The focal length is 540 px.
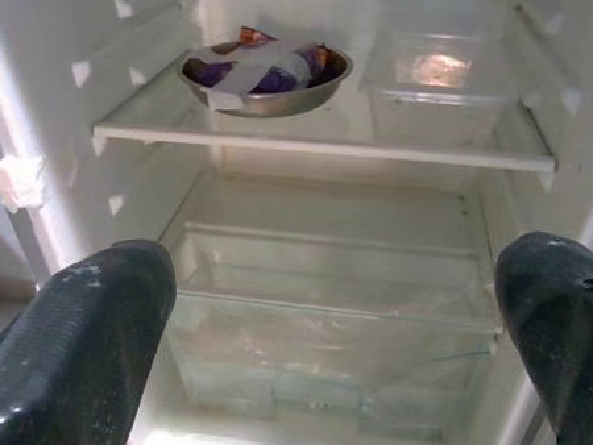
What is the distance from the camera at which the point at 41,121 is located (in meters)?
0.415

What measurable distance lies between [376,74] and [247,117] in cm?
12.0

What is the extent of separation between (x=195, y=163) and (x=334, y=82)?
300mm

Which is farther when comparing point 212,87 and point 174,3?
point 174,3

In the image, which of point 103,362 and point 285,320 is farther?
point 285,320

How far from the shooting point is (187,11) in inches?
25.23

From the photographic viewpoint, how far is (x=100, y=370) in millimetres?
69

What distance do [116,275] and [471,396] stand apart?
0.600 meters

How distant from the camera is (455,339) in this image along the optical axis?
0.553 meters

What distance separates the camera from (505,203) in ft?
1.786

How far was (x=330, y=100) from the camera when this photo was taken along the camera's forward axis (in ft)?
1.617

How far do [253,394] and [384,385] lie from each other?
0.172 meters

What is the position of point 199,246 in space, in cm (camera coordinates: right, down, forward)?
(-12.8, 3.3, 70.6)

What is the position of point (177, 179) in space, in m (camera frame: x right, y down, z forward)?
(-0.149, -0.053, 0.671)

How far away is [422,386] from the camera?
611 mm

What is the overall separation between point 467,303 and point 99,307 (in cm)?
55.0

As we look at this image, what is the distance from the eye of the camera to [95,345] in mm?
68

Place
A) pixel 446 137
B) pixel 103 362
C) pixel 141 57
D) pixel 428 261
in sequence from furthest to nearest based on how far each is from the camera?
pixel 428 261, pixel 141 57, pixel 446 137, pixel 103 362

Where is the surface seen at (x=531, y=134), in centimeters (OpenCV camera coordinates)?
(20.2, -7.5, 45.2)

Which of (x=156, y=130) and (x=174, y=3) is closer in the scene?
(x=156, y=130)

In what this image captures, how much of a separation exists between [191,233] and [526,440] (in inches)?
17.81

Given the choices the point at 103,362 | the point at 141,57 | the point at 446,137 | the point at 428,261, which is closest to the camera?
the point at 103,362

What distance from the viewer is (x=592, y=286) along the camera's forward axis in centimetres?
7.6
